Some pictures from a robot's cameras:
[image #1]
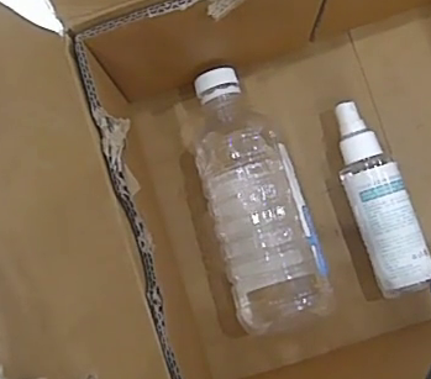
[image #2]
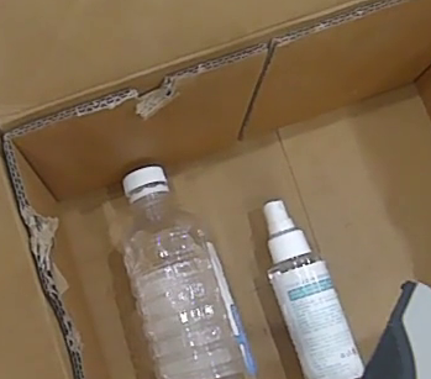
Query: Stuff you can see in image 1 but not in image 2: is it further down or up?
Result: down
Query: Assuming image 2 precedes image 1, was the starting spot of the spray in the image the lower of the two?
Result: yes
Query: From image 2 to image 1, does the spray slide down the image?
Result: no
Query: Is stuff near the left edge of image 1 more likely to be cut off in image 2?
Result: yes
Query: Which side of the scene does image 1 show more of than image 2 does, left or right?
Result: left
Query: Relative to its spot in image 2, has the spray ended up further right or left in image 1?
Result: right
